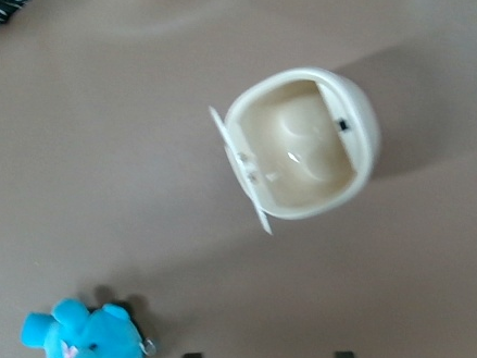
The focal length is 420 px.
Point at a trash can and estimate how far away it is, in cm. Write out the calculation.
Position in the image: (364, 134)
Opposite edges: (275, 75), (332, 208)
Apparent size = √((332 - 275)² + (208 - 75)²) = 145 px
Physical size ≈ 13.1 cm
Depth = focal length · physical size / apparent size = 420 · 13.1 / 145 = 37.9 cm
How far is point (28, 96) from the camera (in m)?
0.635
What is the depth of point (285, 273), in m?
0.593
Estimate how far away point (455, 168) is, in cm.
48.1
